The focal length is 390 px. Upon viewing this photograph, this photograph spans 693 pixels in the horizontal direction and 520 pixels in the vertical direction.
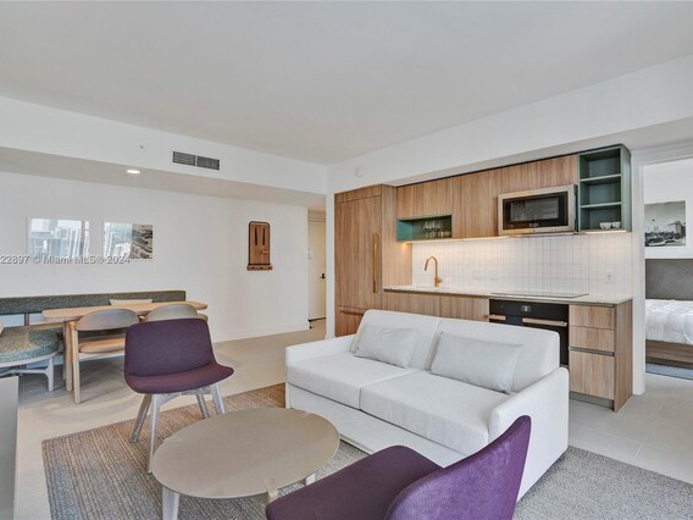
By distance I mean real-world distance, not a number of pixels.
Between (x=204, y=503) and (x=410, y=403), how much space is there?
1237 millimetres

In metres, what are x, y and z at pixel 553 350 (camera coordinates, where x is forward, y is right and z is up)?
(2.49, 1.35, -0.59)

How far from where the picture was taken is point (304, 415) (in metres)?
2.20

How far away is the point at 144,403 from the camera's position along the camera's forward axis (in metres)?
2.86

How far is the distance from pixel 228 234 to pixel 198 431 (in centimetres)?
489

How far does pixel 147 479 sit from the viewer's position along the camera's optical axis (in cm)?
238

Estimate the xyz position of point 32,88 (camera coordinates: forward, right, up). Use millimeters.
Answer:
(3487, -2690, 1472)

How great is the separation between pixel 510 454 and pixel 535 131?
3.34m

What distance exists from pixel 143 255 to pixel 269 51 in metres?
3.98

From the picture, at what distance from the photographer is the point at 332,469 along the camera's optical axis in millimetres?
2444

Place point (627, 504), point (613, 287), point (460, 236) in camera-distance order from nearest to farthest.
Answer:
point (627, 504), point (613, 287), point (460, 236)

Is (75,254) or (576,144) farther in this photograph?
(75,254)

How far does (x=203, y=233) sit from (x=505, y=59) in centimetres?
500

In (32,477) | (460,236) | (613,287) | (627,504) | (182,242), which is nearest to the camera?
(627,504)

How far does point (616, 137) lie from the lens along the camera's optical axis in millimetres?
3208

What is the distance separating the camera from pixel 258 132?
4.54 metres

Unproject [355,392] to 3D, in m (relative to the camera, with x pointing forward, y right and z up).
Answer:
(2.62, 0.06, -0.89)

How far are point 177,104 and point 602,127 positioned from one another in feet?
12.4

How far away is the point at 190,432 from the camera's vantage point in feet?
6.63

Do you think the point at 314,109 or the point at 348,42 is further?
the point at 314,109

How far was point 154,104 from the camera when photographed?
12.4ft

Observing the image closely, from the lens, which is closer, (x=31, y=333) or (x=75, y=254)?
(x=31, y=333)

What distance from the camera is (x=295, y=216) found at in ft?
24.3
